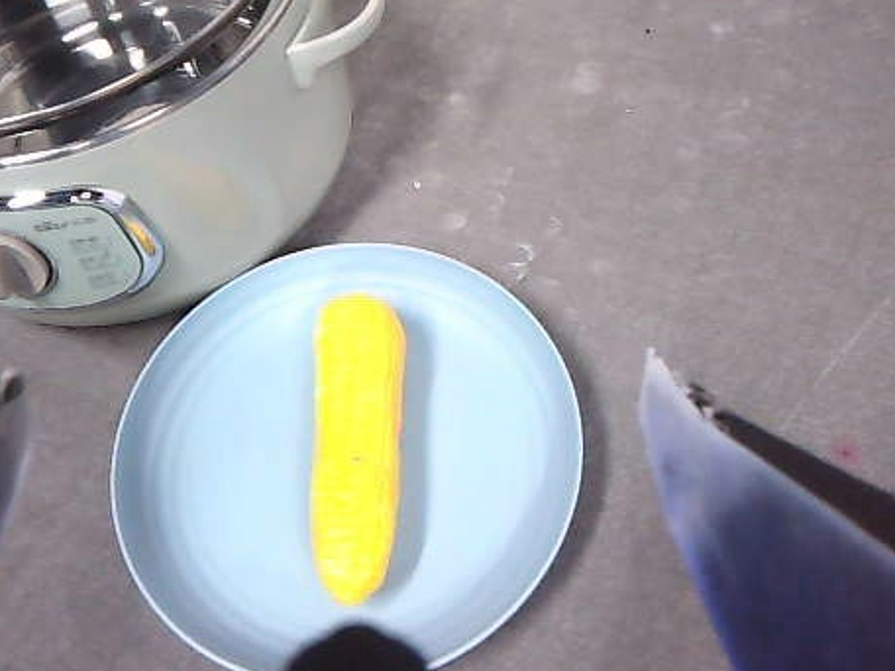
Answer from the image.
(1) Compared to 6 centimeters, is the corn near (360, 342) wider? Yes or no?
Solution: no
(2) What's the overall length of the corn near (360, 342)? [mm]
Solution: 128 millimeters
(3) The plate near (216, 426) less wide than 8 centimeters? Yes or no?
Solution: no
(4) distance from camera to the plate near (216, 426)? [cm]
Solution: 40.6 centimeters
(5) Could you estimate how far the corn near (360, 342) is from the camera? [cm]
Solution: 38.2 centimeters
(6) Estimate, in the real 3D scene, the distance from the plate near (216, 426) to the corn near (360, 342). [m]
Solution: 0.081 meters
